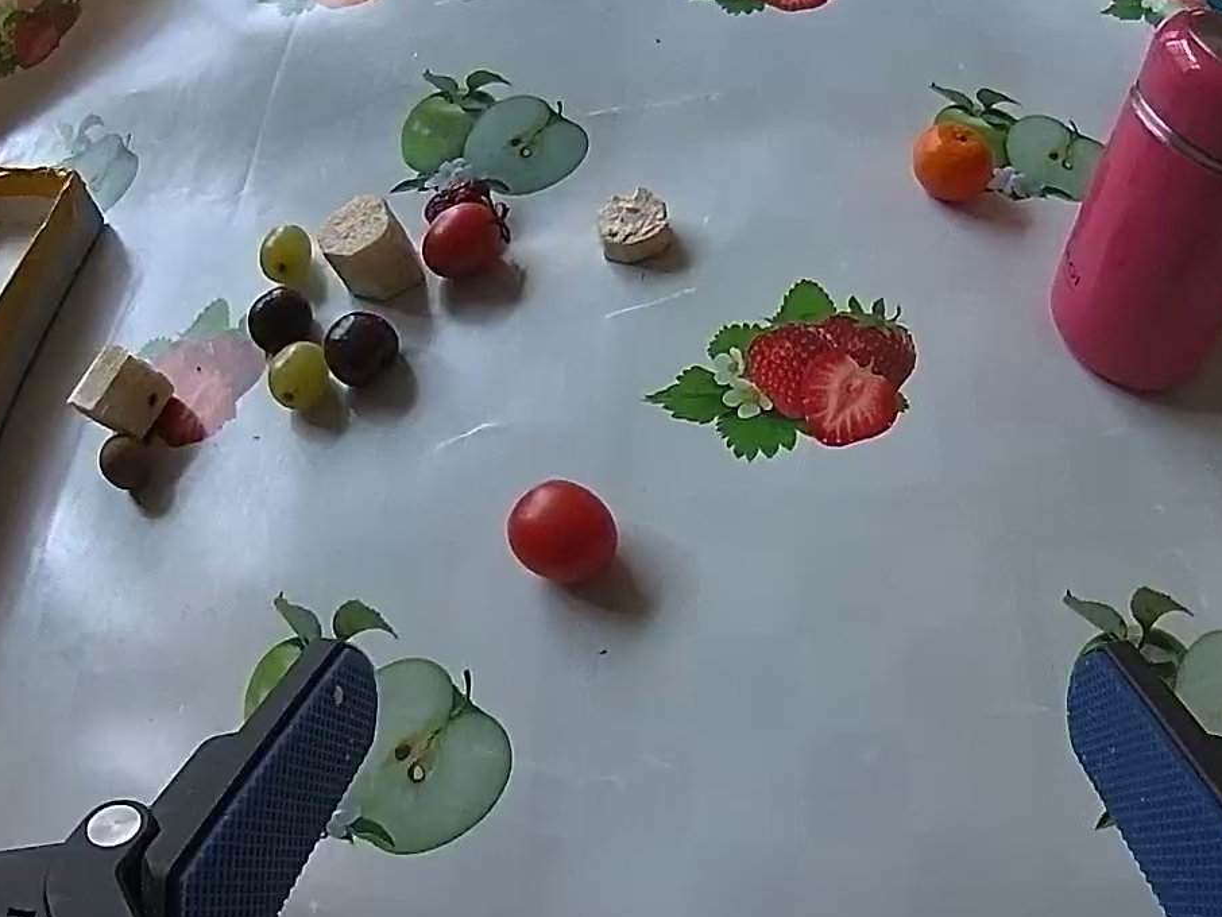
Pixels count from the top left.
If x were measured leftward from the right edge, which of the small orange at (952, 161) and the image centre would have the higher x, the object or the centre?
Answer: The centre.
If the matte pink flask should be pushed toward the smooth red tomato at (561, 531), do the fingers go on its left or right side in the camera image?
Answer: Right.
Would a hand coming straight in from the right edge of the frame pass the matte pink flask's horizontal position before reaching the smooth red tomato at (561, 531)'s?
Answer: Yes.
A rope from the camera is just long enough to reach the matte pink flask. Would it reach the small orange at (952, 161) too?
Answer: No.
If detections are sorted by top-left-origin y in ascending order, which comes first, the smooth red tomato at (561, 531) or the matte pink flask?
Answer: The matte pink flask.
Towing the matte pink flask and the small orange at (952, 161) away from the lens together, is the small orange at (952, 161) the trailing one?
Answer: No.
